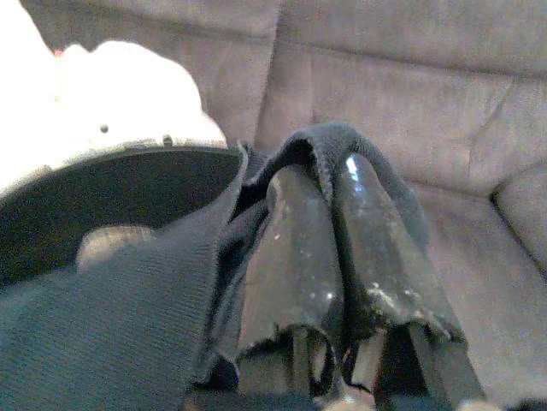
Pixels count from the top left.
The distance from the camera to pixel (465, 262) is sixty-nine centimetres.
A string stretched from pixel (465, 262) to pixel (322, 157) would measure seventy-three centimetres.
Seen from the camera, pixel (542, 259) lies at a depth of seventy-one centimetres.
The depth of pixel (203, 270) is nine centimetres.
The distance between the lens and pixel (84, 344) is ten centimetres.
From the lens, pixel (501, 364) is about fifty-eight centimetres away.
distance from pixel (501, 364) to pixel (106, 356) is roughly sixty-eight centimetres
The camera is separated from pixel (322, 157) by eight centimetres.
